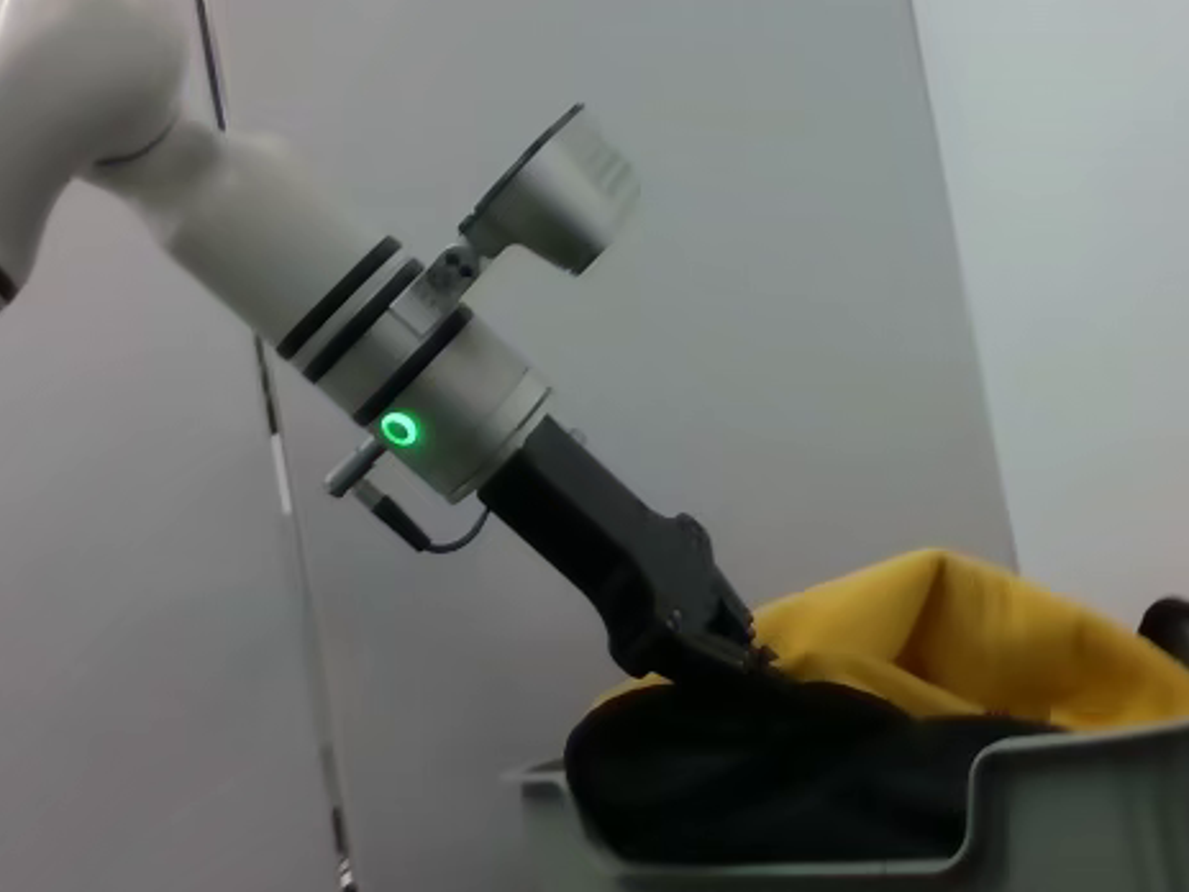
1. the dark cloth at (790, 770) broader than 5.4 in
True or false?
false
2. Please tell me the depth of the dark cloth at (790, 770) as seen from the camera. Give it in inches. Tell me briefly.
I'd estimate 21.8 in.
